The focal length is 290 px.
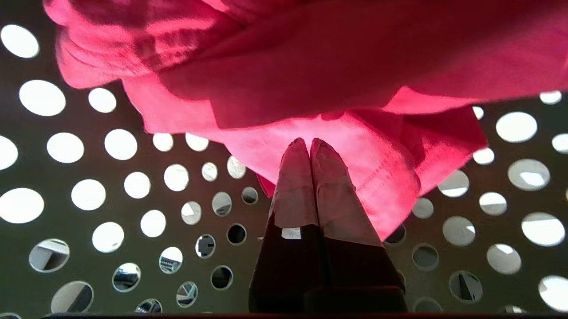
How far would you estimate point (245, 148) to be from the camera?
0.173 m

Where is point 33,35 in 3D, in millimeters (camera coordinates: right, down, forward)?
(-110, -55, 127)

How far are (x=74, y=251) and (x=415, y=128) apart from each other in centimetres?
19.0

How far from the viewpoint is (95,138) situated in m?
0.146

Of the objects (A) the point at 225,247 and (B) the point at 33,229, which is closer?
(B) the point at 33,229

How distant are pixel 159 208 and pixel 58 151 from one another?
0.057 m

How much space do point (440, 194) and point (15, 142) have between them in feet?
0.744

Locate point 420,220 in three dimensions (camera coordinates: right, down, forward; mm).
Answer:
(89, 40, 187)

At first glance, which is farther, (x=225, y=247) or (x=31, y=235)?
(x=225, y=247)

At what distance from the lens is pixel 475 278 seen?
162 millimetres

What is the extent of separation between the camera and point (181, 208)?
0.588 ft

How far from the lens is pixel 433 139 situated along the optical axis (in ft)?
0.549

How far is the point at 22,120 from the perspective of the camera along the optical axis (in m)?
0.124

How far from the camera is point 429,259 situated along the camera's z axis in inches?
6.99

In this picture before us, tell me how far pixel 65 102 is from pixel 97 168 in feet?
0.112

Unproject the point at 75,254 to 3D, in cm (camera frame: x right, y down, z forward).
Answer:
(-9.8, 4.4, 13.4)

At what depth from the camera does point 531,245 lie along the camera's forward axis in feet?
0.510

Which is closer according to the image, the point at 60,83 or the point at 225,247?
the point at 60,83

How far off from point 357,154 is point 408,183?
0.032 m

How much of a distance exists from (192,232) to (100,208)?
5.5 centimetres

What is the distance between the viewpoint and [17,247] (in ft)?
0.391
